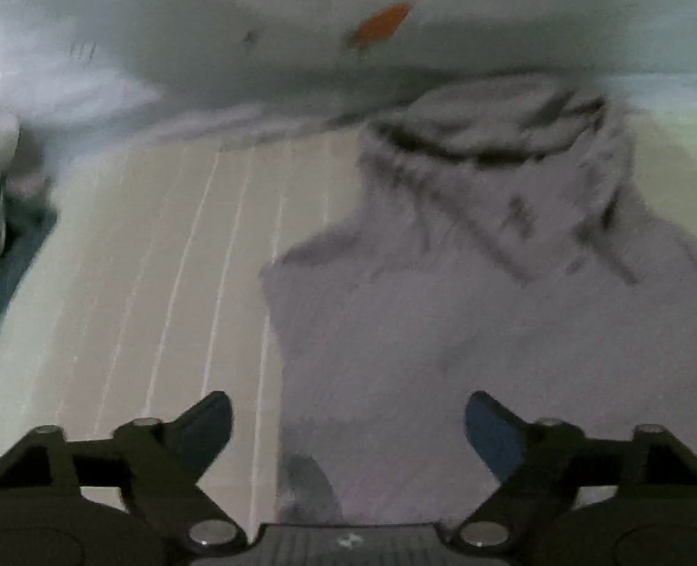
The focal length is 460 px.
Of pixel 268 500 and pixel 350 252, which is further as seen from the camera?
pixel 350 252

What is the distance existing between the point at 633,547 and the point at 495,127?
37.8 cm

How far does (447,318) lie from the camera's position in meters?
0.27

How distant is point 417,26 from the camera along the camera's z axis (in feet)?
1.22

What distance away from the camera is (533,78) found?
0.40 m

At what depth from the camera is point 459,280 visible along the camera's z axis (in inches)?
11.28

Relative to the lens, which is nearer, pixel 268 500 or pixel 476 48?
pixel 268 500

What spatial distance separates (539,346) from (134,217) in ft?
1.22

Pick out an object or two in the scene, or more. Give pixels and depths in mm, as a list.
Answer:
- grey garment [503,312]: 265 mm
- green checked bed sheet [177,238]: 377 mm

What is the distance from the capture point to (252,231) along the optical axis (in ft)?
1.20

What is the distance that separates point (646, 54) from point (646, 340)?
36.7cm

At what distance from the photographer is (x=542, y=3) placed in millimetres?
346

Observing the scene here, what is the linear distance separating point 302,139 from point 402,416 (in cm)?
32.7

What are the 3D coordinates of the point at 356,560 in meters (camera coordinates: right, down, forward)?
(0.001, 0.038, 0.054)

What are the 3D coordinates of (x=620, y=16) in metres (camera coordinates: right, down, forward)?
(0.276, -0.275, 0.349)

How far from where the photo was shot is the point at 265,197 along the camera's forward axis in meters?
0.40

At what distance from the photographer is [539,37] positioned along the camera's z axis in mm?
376
